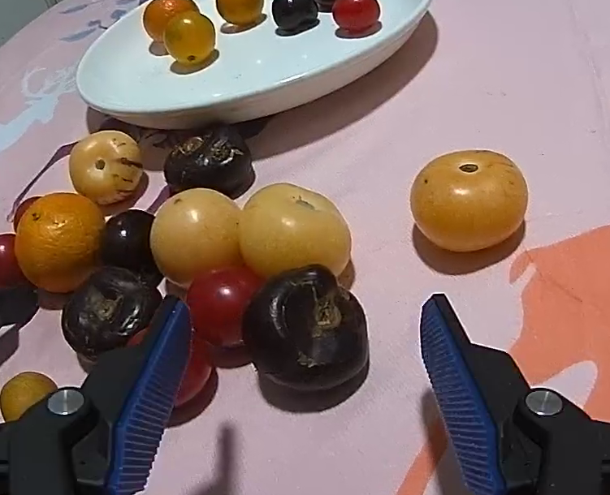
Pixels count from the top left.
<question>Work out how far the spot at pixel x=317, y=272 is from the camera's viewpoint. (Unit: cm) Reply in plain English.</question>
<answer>Close to 15.8 centimeters.</answer>
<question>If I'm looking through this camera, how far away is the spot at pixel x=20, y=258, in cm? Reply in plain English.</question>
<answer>The camera is 20.2 centimeters from the spot at pixel x=20, y=258.</answer>
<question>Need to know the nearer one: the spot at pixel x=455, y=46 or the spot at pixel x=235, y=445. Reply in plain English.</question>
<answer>I'd say the spot at pixel x=235, y=445.</answer>
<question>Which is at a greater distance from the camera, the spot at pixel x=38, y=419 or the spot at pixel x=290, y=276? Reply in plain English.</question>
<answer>Farther: the spot at pixel x=290, y=276</answer>
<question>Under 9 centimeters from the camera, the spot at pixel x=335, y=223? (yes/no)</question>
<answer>No.</answer>
